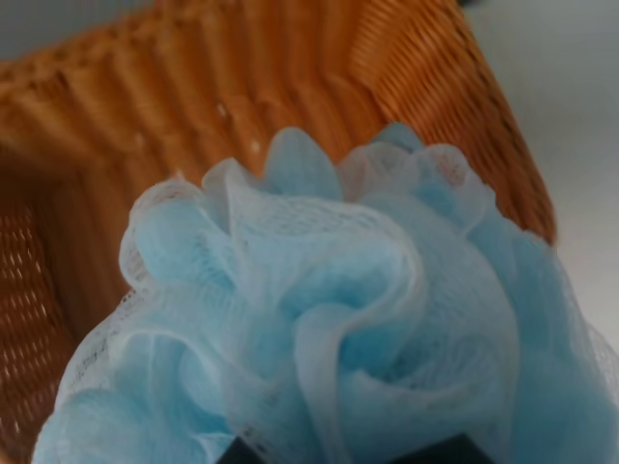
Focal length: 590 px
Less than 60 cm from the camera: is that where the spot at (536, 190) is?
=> Yes.
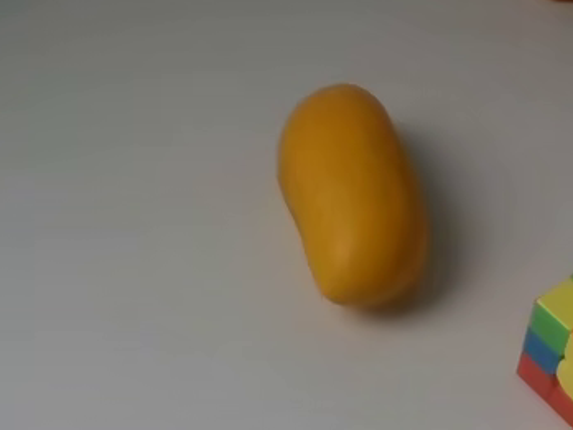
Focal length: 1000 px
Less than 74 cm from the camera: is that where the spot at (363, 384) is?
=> Yes.
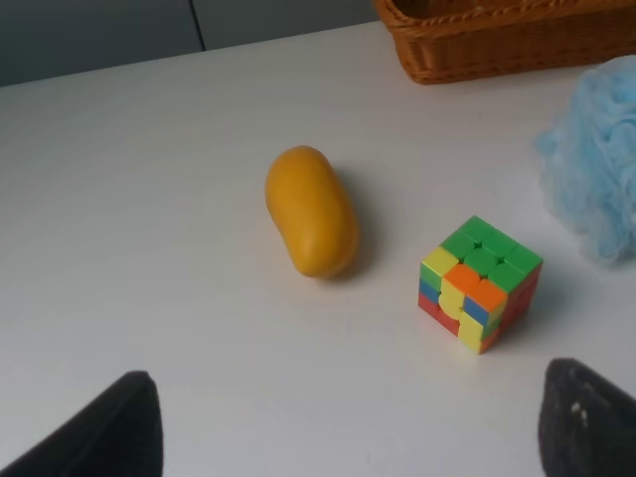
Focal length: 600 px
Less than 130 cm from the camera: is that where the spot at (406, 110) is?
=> Yes.
